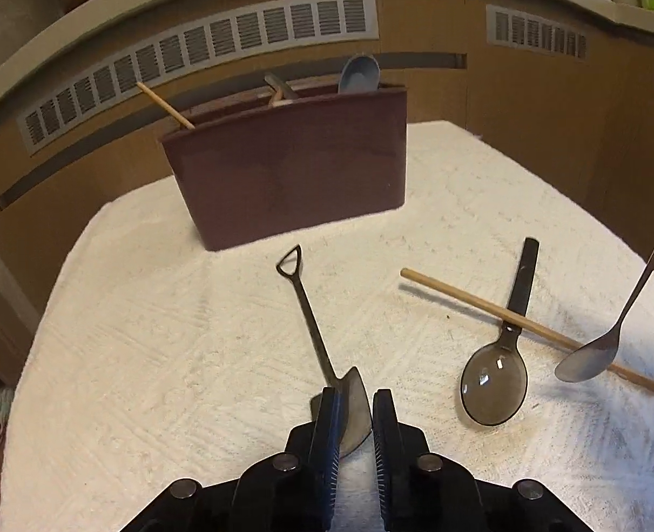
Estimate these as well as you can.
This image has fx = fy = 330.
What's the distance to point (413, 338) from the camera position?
I'd estimate 6.7 in.
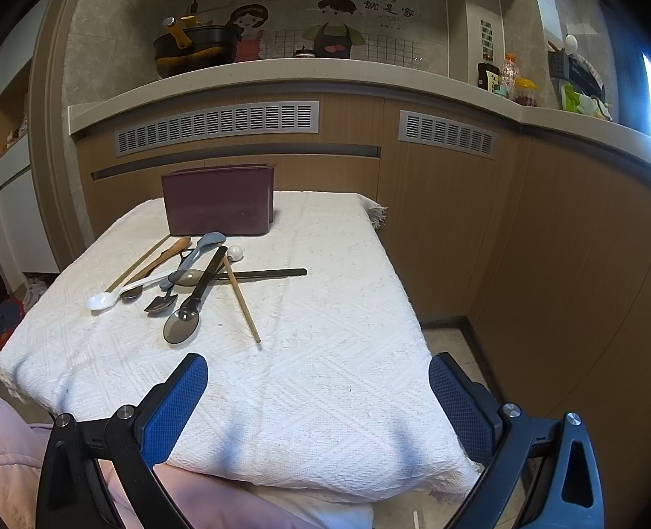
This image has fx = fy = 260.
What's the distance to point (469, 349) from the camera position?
I'd estimate 33.3 in.
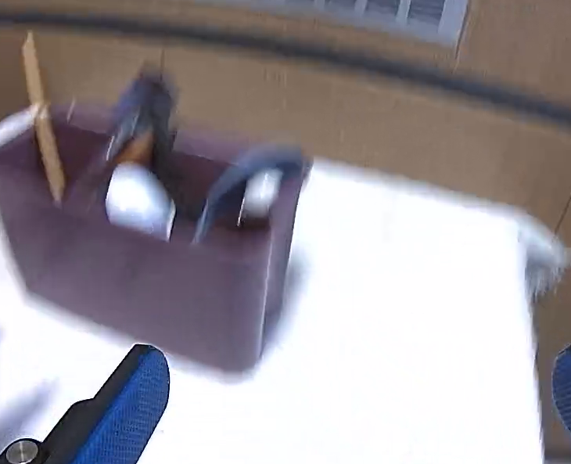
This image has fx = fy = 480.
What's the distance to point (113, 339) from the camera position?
I'd estimate 11.2 in.
